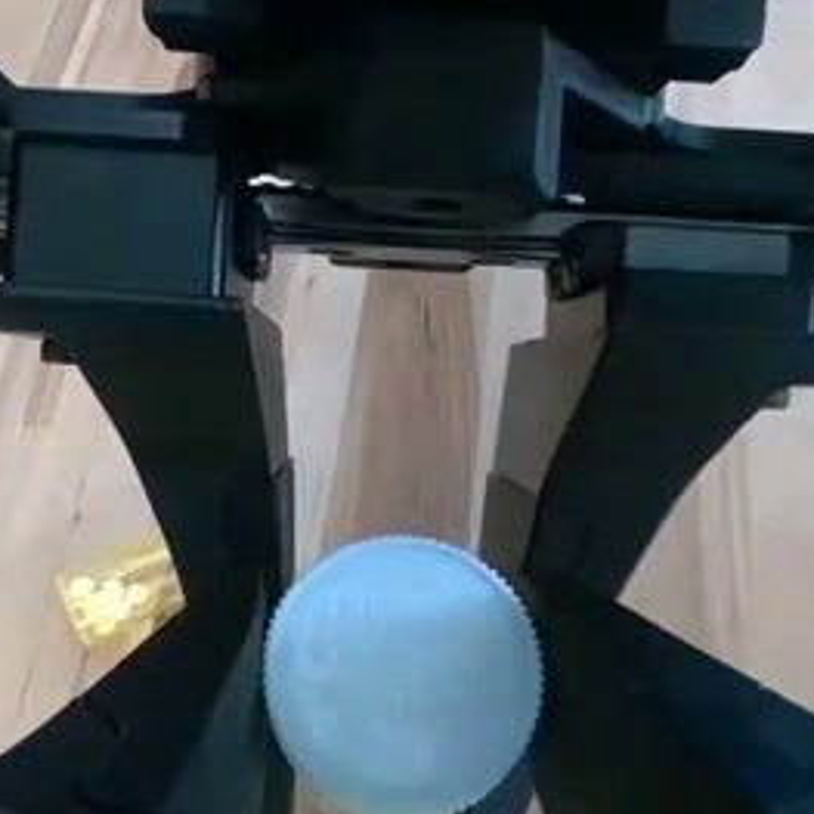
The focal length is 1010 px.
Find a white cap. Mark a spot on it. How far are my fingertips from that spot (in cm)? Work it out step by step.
Where the fingertips would meet: pixel (408, 604), depth ≈ 10.9 cm
White cap: pixel (400, 666), depth ≈ 9.1 cm
Ahead = object depth - fingertip depth = 9.1 - 10.9 = -1.8 cm
Right of the fingertips ≈ -0.2 cm
Down from the fingertips ≈ 0.3 cm
Total distance = sqrt(ahead^2 + right^2 + down^2) = sqrt((-1.8)^2 + (-0.2)^2 + 0.3^2) = 1.8 cm
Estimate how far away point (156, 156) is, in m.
0.102
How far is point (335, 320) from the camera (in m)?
0.342
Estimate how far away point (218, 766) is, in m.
0.075
